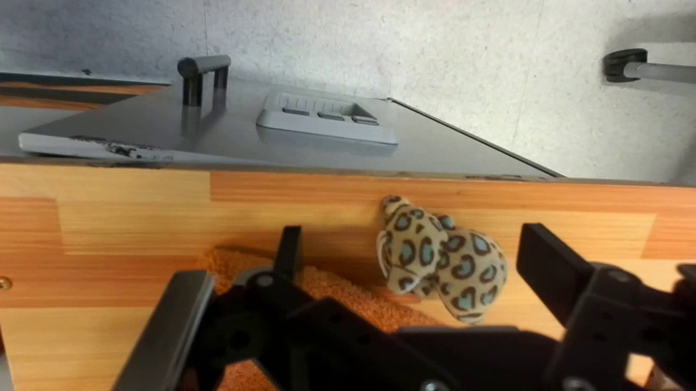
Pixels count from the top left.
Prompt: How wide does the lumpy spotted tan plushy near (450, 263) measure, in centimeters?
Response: Around 4 cm.

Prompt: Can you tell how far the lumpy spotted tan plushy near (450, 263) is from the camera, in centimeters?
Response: Around 19 cm.

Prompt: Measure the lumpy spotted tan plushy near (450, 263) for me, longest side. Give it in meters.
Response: Around 0.06 m.

